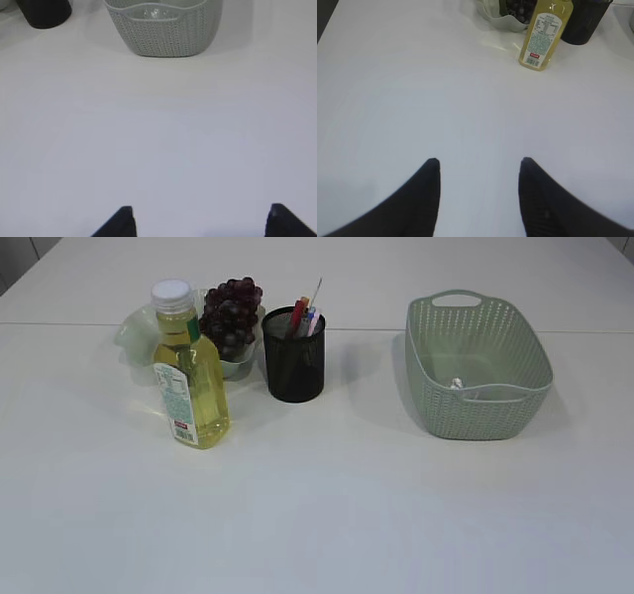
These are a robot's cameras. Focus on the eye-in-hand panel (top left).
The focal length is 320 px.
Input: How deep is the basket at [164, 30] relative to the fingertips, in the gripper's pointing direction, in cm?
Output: Still 37.4 cm.
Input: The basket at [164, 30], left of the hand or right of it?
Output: Hmm, left.
